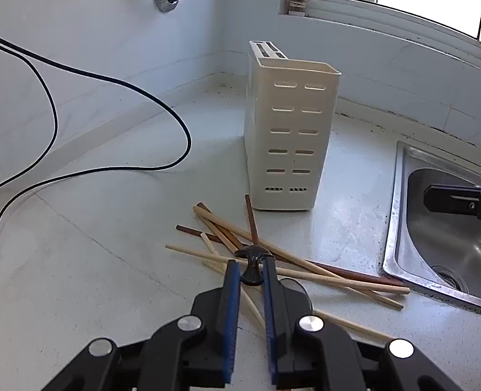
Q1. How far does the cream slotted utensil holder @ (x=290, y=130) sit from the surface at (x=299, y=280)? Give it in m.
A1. 0.146

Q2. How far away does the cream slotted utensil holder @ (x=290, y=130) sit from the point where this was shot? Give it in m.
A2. 0.274

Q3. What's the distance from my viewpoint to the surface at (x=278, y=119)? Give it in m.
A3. 0.265

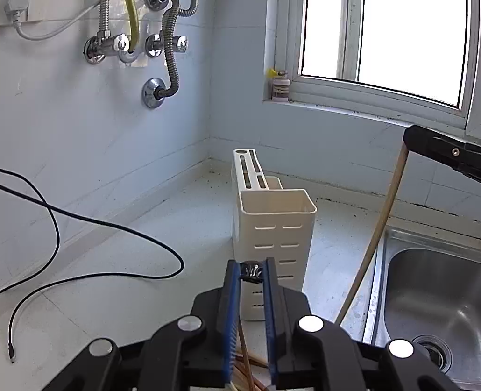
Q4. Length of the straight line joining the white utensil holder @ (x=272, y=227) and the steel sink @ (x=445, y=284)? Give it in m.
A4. 0.511

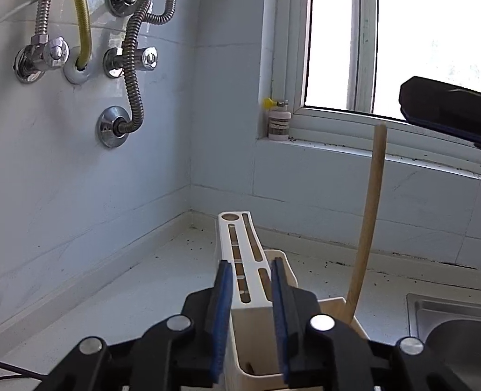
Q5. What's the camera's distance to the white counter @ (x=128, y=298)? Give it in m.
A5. 0.401

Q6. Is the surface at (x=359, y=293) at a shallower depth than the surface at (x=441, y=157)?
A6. Yes

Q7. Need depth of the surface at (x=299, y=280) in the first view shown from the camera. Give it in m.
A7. 0.263

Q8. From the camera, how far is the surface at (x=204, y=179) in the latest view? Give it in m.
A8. 0.622

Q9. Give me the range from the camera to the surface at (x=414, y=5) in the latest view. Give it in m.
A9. 0.434

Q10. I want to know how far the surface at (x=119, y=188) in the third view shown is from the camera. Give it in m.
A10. 0.446

